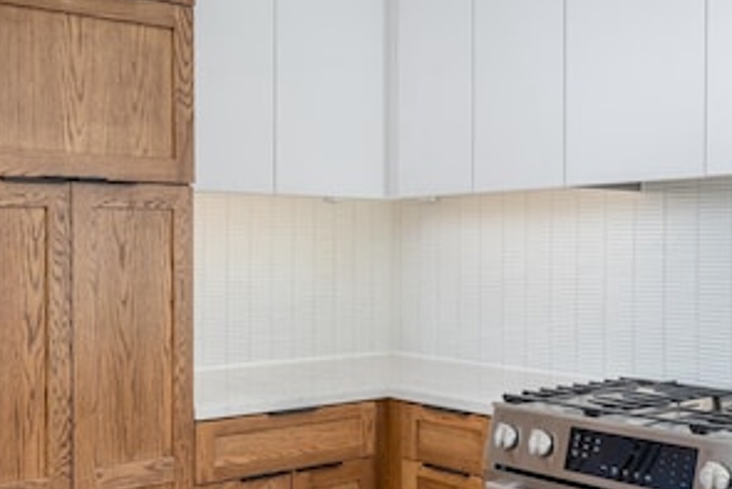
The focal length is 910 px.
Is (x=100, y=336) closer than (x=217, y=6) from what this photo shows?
Yes

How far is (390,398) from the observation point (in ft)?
9.12

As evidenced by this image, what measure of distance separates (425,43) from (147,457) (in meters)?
1.57

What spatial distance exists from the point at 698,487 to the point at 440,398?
2.62 ft

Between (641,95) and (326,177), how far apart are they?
936 mm

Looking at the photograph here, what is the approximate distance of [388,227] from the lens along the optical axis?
11.6ft

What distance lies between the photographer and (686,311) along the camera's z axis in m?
2.74

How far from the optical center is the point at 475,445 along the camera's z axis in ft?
8.33

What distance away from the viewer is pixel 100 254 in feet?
6.91

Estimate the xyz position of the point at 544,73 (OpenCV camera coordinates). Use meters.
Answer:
(0.49, -0.48, 2.67)

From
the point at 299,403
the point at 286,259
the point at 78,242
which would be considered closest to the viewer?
the point at 78,242

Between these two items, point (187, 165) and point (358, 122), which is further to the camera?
point (358, 122)

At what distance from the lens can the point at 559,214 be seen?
3027 mm

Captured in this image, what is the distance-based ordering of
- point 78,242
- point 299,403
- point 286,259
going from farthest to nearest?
point 286,259
point 299,403
point 78,242

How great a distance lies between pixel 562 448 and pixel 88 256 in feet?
3.95

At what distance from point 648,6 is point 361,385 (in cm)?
131

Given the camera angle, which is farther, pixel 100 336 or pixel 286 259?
pixel 286 259

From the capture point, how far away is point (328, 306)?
332cm

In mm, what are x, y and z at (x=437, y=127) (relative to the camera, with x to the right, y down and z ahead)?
(213, -363, 2922)

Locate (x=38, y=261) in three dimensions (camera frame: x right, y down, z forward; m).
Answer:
(-0.75, 0.04, 1.99)

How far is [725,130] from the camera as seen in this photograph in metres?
2.33

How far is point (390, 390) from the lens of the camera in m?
2.78

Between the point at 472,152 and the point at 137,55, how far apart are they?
1099 mm
